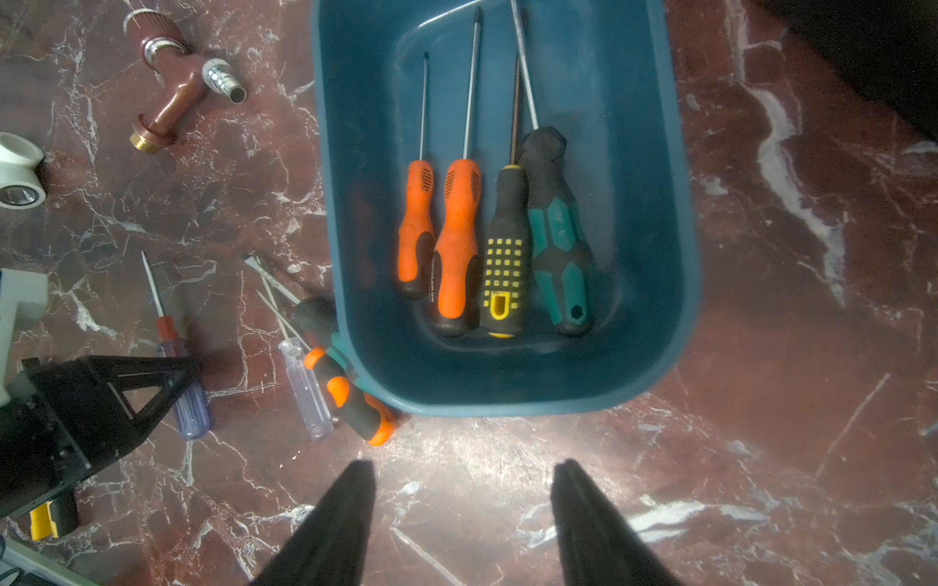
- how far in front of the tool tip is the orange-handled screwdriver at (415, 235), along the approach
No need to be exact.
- Looks like 137 mm.
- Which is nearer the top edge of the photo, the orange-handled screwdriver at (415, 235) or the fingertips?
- The orange-handled screwdriver at (415, 235) is closer to the top edge than the fingertips.
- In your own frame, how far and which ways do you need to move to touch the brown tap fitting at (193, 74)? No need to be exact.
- 226 mm to the left, 115 mm up and 254 mm forward in the gripper frame.
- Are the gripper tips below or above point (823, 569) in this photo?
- In the photo, the gripper tips are above point (823, 569).
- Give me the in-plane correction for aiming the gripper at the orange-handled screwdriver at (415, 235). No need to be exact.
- Shift it 31 mm to the left and 24 mm up.
